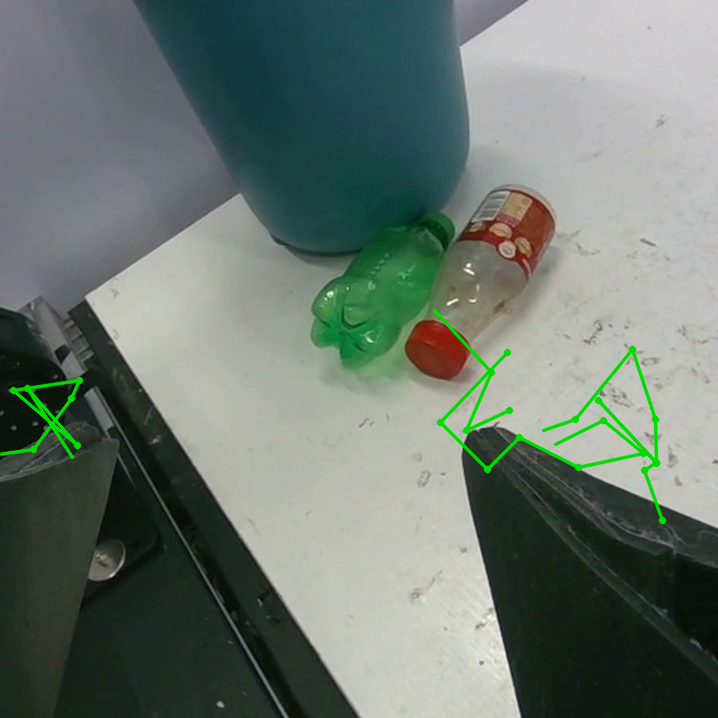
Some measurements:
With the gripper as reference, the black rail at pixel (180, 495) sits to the left.
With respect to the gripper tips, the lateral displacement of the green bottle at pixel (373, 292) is 53 mm right.
